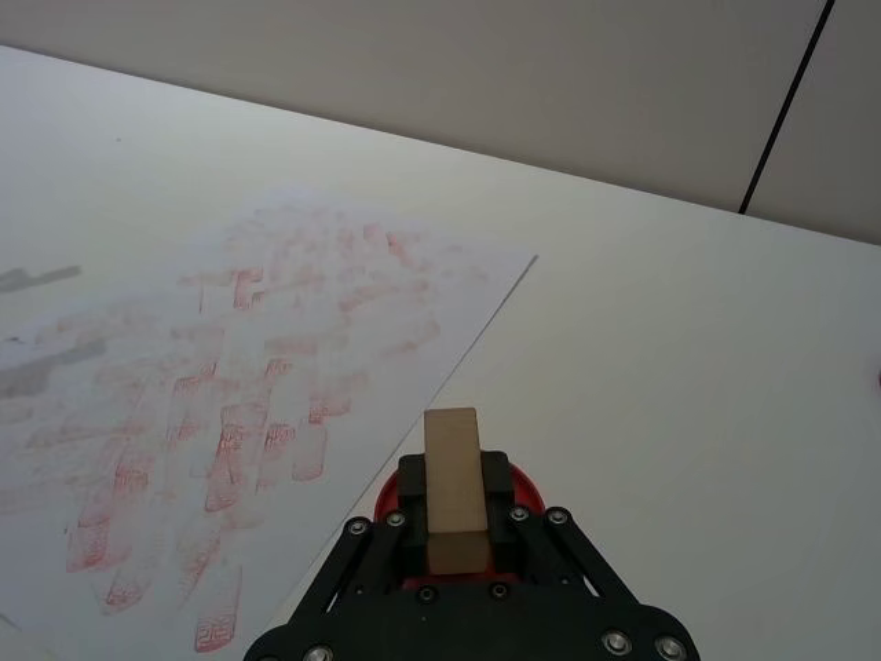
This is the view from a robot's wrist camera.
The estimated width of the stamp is 1.7 centimeters.
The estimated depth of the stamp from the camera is 15.6 centimeters.
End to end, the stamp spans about 4.8 centimeters.
